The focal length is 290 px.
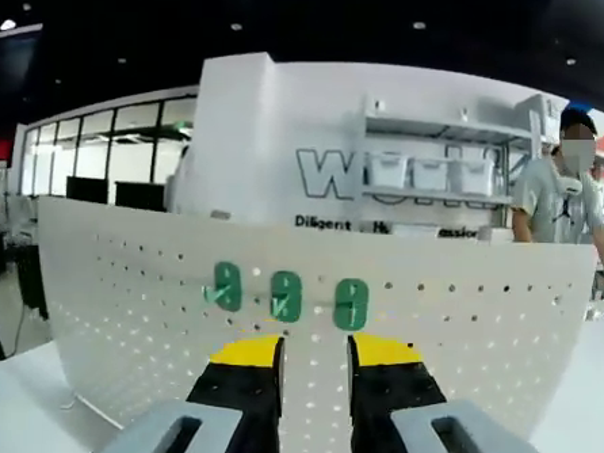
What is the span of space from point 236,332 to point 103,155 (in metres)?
4.99

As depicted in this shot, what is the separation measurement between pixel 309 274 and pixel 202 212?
2618 mm

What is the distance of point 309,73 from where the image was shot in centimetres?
264.4

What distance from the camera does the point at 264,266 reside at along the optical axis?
23.5cm

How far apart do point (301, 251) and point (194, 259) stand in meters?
0.10

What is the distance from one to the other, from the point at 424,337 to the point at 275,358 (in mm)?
171

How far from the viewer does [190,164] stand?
2594 mm

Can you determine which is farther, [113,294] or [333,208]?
[333,208]

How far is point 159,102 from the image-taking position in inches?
139.58

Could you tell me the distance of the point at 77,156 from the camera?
3978mm

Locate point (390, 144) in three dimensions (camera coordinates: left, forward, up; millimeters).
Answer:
(-824, 2504, 756)

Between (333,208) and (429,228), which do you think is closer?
(429,228)

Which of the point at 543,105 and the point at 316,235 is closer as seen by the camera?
the point at 316,235

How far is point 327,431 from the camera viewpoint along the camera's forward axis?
0.24 metres

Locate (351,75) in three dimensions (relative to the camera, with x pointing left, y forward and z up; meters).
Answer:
(-0.486, 2.555, 1.503)

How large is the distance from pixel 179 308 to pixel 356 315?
6.67 inches

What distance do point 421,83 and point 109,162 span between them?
180.34 inches

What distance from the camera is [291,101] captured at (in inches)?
106.43

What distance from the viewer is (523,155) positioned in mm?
2197

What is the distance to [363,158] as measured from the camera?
6.597 ft

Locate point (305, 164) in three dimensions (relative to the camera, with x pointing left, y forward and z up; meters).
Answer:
(-0.031, 2.726, 0.593)

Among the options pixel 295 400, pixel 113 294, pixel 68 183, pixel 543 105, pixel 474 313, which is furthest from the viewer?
pixel 68 183

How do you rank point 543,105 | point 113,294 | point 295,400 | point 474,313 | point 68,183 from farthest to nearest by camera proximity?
point 68,183 > point 543,105 > point 113,294 > point 295,400 > point 474,313
